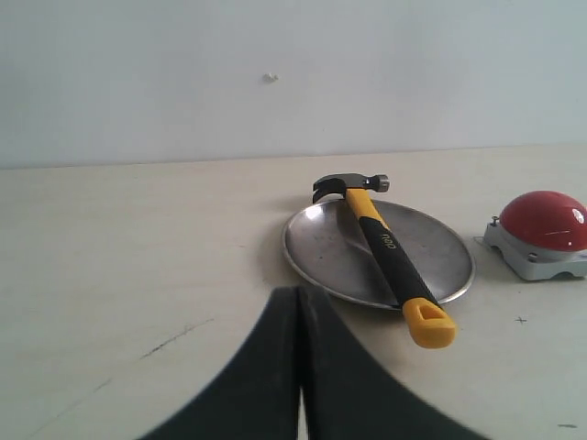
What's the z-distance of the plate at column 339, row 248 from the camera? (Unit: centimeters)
About 50.0 cm.
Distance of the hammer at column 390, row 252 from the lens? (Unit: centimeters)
About 42.7 cm.
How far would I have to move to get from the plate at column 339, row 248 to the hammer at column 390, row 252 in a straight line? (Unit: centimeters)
About 8.4 cm.
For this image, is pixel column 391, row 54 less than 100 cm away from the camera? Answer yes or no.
Yes.
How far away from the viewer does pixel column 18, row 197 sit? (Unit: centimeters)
About 57.0 cm.
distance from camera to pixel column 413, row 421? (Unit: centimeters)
About 6.1 cm.
